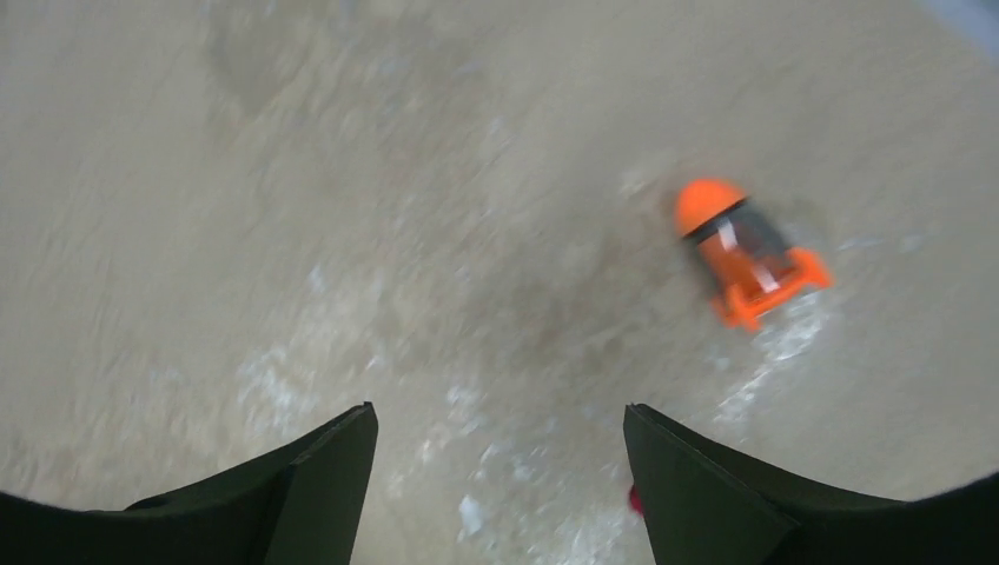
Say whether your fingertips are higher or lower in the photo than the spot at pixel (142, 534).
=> higher
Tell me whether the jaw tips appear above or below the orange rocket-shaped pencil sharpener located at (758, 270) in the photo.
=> below
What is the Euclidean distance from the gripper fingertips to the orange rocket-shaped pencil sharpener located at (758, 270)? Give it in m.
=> 0.093 m
